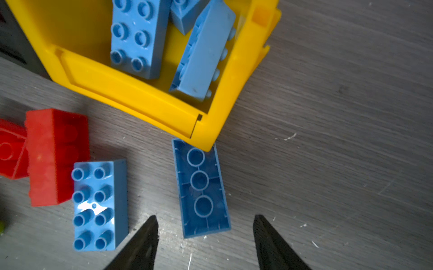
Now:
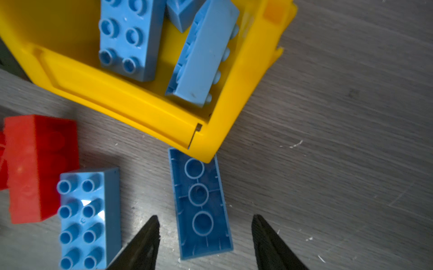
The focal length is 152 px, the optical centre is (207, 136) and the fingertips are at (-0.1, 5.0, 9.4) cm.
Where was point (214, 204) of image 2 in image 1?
[214, 190]
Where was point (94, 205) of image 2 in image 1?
[104, 191]
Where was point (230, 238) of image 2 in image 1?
[228, 219]
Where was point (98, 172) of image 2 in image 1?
[108, 162]
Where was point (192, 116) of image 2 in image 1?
[194, 108]
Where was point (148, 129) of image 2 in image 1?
[154, 120]
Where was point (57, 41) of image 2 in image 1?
[75, 43]
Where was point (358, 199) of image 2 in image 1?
[349, 188]
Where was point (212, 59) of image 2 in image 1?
[211, 58]
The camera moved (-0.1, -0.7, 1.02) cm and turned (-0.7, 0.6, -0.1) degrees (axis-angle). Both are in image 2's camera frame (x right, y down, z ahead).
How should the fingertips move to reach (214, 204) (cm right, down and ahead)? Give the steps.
Match in image 1: (214, 190)
Lens distortion: small
Without the rotation = (214, 190) rotated by (0.7, -0.6, 0.1) degrees = (212, 188)
Parallax in y = 188 − 204 = -16 px
Pixels from centre = 188 − 136 = 52 px
Depth = (focal length × move down − pixels from centre × move ahead) / parallax = (152 × (-0.7) − 52 × 1.02) / (-16) = (-106.4 − 53.04) / (-16) = -159.44 / (-16) = 10.0 cm
Right of the camera ≈ 0.5 cm
Down from the camera ≈ 4.2 cm
From the fingertips = (right, down, depth) − fingertips = (0.5, 4.2, 10.0) − (-0.1, 5.0, 9.4) = (0.6, -0.8, 0.6) cm
Is that point where the fingertips would close? maybe
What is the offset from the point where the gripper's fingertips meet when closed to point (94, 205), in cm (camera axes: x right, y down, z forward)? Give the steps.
Match in image 1: (104, 191)
Lens distortion: small
Without the rotation = (104, 191) rotated by (0.7, -0.6, 0.1) degrees = (102, 189)
Parallax in y = 189 − 205 = -16 px
Pixels from centre = 189 − 136 = 53 px
Depth = (focal length × move down − pixels from centre × move ahead) / parallax = (152 × (-0.7) − 53 × 1.02) / (-16) = (-106.4 − 54.06) / (-16) = -160.46 / (-16) = 10.0 cm
Right of the camera ≈ -7.4 cm
Down from the camera ≈ 4.3 cm
From the fingertips = (right, down, depth) − fingertips = (-7.4, 4.3, 10.0) − (-0.1, 5.0, 9.4) = (-7.3, -0.7, 0.6) cm
Is that point where the fingertips would close? no
